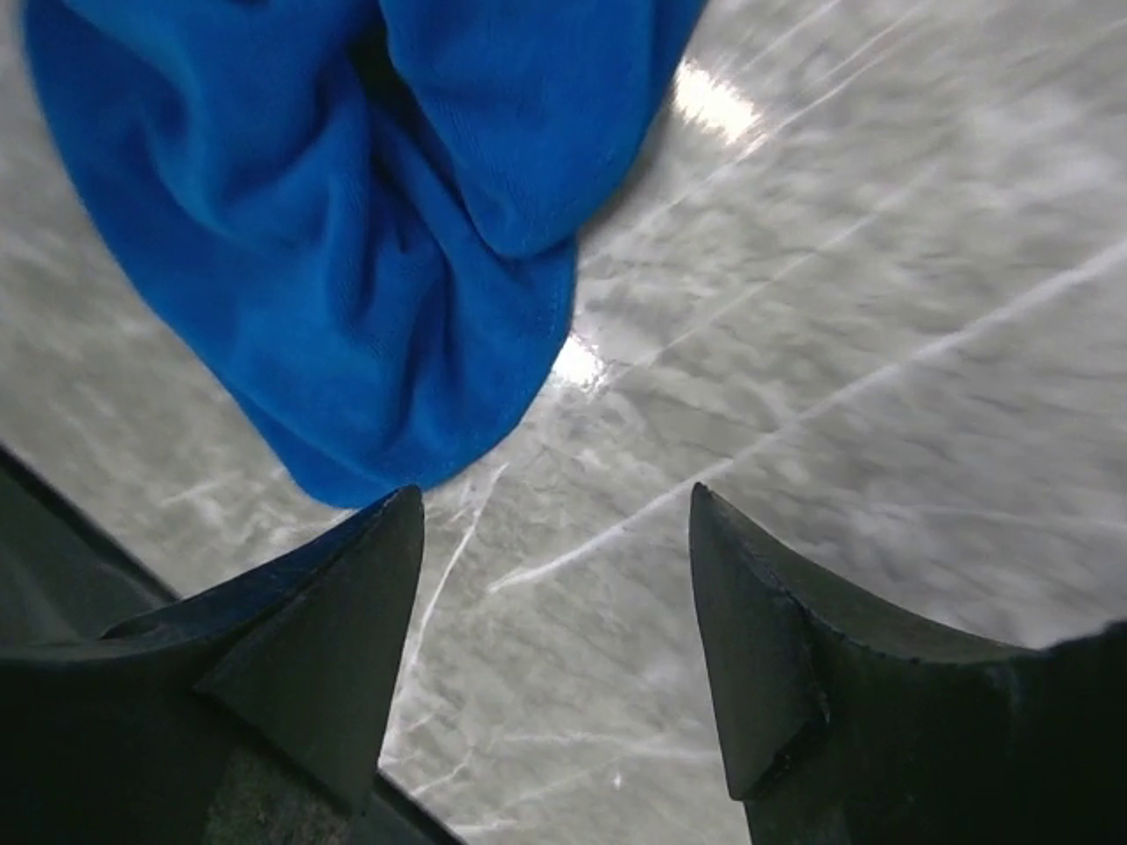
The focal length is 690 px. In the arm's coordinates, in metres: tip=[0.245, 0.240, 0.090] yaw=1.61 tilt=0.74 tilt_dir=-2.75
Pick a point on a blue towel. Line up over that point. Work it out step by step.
Blue towel: pixel (346, 192)
Spot straight below the gripper: (638, 433)
Offset right in the picture ≈ -0.075 m
Offset up in the picture ≈ 0.073 m
Picture right, in the arm's axes = (cos(yaw), sin(yaw)) = (cos(1.61), sin(1.61)) = (-0.039, 0.999)
Picture up, in the arm's axes = (-sin(yaw), cos(yaw)) = (-0.999, -0.039)
Move = offset right × picture right + offset up × picture up = -0.075 × (-0.039, 0.999) + 0.073 × (-0.999, -0.039) = (-0.070, -0.078) m
New position = tip + move = (0.245, 0.240) + (-0.070, -0.078) = (0.175, 0.162) m
Distance to move = √((-0.070)² + (-0.078)²) = 0.105 m
Lined up already (within 0.02 m)? 0.105 ≥ 0.02, so no
